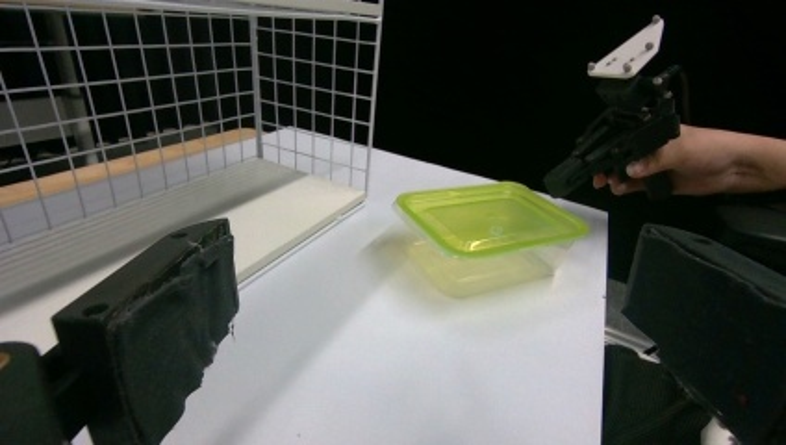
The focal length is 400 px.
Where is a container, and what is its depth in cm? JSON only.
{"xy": [514, 247], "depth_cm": 30.9}
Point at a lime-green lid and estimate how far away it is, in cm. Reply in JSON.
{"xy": [492, 217], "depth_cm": 37.5}
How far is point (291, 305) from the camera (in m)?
0.293
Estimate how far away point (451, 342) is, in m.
0.279
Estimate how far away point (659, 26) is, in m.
0.348
